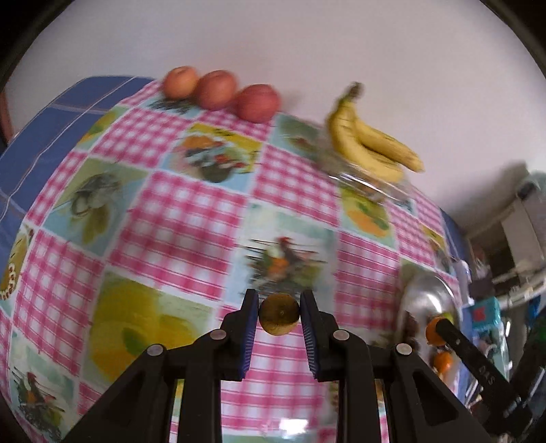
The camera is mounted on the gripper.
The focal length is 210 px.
Estimate how far from the lens point (276, 110) is. Round it.
~31 cm.
Estimate how far from the lens point (112, 144) is. Round it.
~20 cm.
Estimate how far from the lens the checked tablecloth @ (191, 218) is. Round it.
~21 cm.
Estimate how far from the lens point (195, 215) is. Round it.
~21 cm.
Estimate how far from the lens point (194, 150) is. Round it.
~24 cm.
